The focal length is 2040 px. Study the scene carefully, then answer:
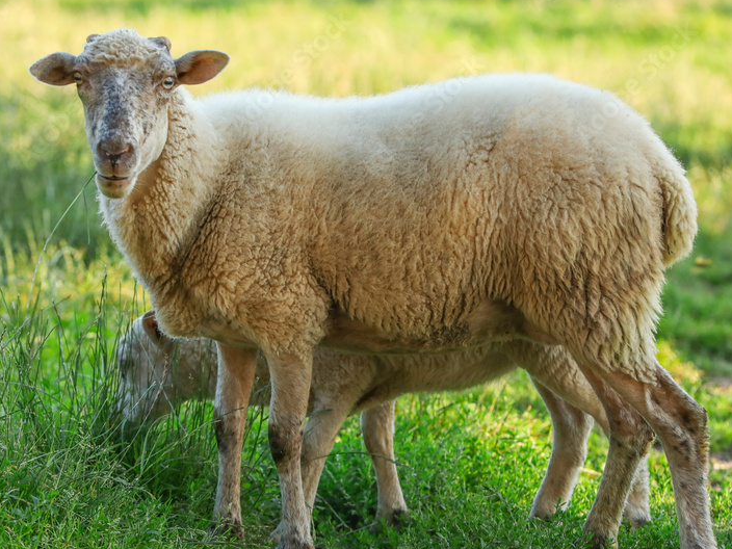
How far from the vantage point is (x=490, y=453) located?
10.3m

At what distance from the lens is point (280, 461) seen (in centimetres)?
819

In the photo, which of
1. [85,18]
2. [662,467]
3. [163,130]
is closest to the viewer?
[163,130]

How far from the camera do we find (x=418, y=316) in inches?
315

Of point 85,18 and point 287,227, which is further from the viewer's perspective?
point 85,18

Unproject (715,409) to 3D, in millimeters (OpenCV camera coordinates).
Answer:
(2135, 822, 12434)

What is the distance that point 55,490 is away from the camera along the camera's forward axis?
23.6 feet

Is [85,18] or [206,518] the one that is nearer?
[206,518]

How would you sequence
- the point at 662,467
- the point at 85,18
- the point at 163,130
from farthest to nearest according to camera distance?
the point at 85,18
the point at 662,467
the point at 163,130

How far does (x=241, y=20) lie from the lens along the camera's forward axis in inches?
1245

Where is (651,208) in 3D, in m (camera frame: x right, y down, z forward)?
(1.08, -0.25, 7.73)

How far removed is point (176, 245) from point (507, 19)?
25.4 metres

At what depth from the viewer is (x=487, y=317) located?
26.6ft

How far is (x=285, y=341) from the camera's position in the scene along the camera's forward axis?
313 inches

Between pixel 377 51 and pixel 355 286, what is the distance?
18.8 meters

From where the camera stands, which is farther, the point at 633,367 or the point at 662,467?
the point at 662,467

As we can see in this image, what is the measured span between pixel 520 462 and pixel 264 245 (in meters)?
2.85

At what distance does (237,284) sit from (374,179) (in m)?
0.68

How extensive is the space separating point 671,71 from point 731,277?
9.68m

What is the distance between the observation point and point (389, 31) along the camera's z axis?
98.2ft

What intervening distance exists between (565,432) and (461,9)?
25556 mm

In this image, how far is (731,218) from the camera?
19715mm

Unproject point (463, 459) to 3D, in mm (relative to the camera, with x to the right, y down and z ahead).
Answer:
(480, 911, 10047)
